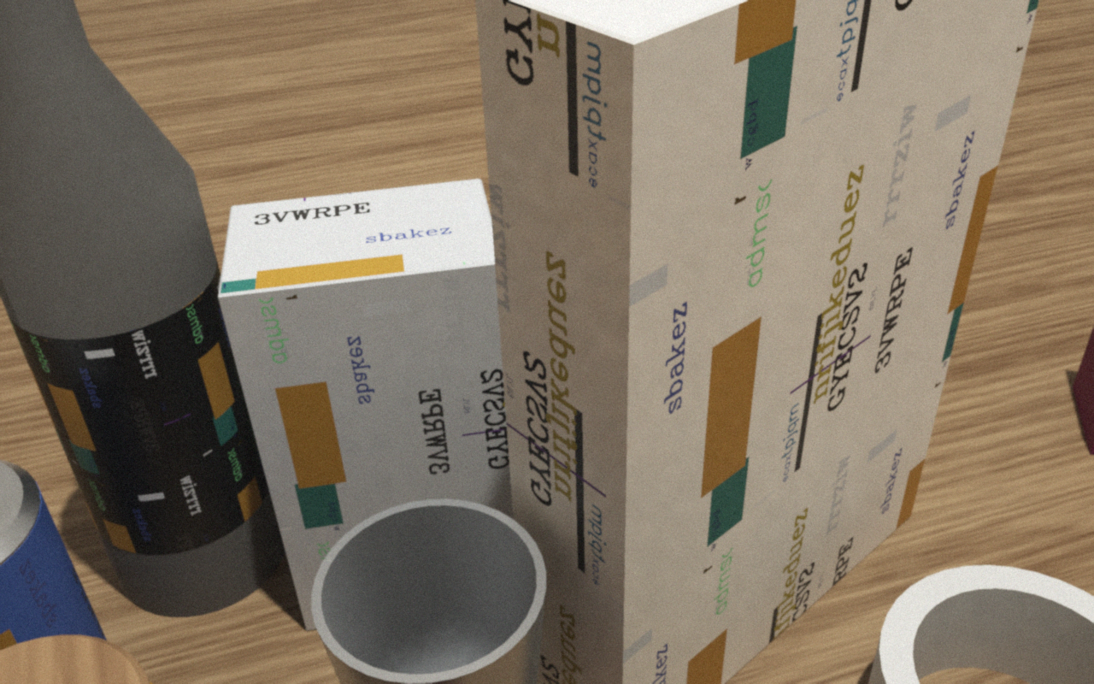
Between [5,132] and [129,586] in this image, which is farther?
[129,586]

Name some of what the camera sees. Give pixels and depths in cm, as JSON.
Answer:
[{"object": "box", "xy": [367, 356], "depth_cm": 36.8}]

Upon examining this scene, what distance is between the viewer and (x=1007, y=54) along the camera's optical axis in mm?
345

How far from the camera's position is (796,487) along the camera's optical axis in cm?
38.3

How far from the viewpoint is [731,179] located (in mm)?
268

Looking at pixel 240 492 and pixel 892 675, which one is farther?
pixel 240 492

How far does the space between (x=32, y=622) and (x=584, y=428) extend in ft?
0.642

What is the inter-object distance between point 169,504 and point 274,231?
123mm

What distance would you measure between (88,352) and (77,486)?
0.183 m

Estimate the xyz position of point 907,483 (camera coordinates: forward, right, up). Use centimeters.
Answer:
(46.4, 15.9, -6.2)

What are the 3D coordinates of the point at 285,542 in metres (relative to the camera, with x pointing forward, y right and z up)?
(0.414, -0.103, -0.079)

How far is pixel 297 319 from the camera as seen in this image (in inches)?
13.94

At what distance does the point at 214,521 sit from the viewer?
43.1 cm

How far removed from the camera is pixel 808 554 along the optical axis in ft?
1.376

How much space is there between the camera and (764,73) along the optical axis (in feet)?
0.846

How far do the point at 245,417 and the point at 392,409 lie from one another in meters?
0.082

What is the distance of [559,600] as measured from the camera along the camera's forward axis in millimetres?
364

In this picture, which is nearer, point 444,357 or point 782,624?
point 444,357
